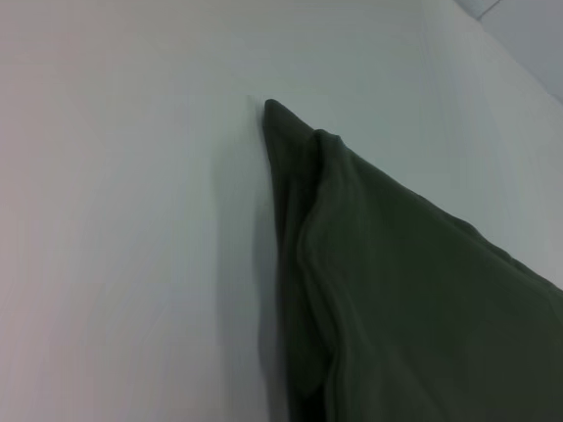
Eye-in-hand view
the surface at <9, 49> depth	229mm
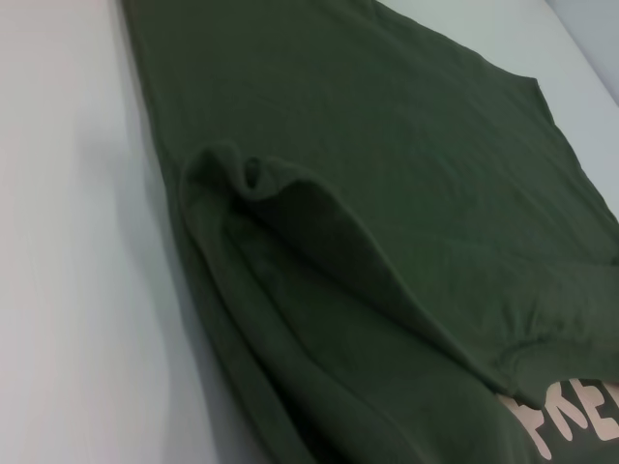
the surface at <26, 160> depth	209mm
